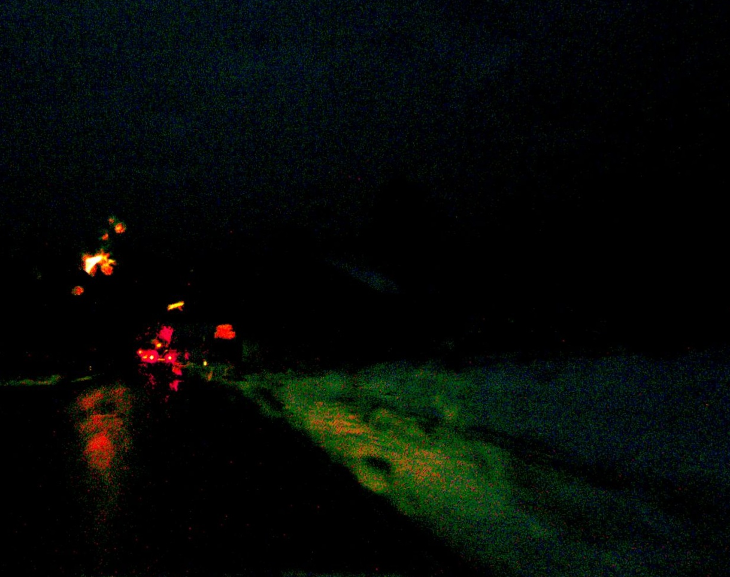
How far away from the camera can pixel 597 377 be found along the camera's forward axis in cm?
1702

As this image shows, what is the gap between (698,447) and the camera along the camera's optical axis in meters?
7.60

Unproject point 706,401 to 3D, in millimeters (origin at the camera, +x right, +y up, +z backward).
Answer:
(6093, -2116, -12437)

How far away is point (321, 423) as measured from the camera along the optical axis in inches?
432

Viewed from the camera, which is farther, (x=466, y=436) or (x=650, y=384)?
(x=650, y=384)

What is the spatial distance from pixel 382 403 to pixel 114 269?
43.0m

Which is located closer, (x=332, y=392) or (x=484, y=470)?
(x=484, y=470)

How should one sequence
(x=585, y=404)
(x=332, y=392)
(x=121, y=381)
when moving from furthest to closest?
(x=121, y=381) > (x=332, y=392) > (x=585, y=404)

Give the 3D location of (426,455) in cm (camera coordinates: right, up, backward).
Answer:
(72, -204, -743)

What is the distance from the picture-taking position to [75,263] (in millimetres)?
45987

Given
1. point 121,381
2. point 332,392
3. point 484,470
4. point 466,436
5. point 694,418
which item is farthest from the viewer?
point 121,381

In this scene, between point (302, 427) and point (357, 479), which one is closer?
point (357, 479)

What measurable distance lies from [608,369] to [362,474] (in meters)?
13.7

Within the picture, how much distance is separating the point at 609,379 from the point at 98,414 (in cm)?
1291

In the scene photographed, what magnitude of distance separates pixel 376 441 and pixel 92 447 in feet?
14.2

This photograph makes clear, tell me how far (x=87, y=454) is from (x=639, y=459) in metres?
6.88

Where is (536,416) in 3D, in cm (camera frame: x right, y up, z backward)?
(284, -221, -1089)

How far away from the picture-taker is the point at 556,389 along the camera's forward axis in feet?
50.6

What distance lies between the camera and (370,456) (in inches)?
304

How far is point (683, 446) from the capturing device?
7758 mm

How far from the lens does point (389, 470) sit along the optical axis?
273 inches

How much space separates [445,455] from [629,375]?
1117 cm

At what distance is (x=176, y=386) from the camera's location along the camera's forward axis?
21.8 metres
